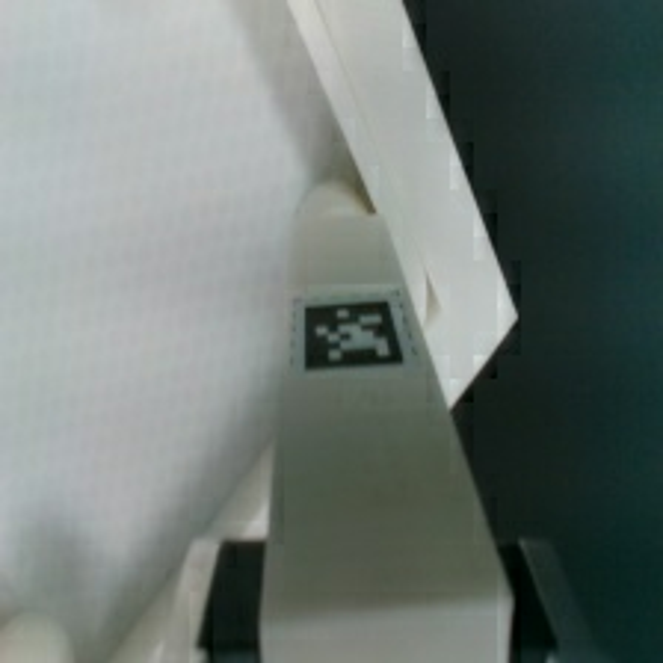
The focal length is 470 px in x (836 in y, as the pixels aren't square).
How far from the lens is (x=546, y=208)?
19.2 cm

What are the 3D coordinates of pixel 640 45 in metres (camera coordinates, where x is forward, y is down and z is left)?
(0.183, -0.062, -0.119)

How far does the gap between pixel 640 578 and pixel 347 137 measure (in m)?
0.201

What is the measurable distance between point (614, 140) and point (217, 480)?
0.181 metres

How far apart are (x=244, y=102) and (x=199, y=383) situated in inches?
2.59

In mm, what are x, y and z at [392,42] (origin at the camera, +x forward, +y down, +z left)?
(147, -50, -18)

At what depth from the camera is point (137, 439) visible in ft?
0.629

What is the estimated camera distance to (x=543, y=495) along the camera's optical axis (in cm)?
21.9

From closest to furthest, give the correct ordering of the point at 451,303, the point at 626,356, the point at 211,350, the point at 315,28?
the point at 315,28 → the point at 451,303 → the point at 211,350 → the point at 626,356

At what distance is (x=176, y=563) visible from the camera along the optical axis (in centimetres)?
20.4

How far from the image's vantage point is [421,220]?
0.160m

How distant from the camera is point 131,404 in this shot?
188 millimetres

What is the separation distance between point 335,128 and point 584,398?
0.132 meters

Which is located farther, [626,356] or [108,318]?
[626,356]

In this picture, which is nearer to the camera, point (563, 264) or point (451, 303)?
point (451, 303)

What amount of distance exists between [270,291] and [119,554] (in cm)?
9.3

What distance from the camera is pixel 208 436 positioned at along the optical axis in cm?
19.5

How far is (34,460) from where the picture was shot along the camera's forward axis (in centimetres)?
18.8

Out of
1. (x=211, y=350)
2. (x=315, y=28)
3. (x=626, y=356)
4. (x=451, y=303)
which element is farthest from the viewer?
(x=626, y=356)

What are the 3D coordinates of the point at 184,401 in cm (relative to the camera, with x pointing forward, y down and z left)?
(19.1, 1.7, 6.2)

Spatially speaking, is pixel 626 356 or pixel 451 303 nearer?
pixel 451 303

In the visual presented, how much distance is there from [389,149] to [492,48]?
0.178ft

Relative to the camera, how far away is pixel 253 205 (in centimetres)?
17.9
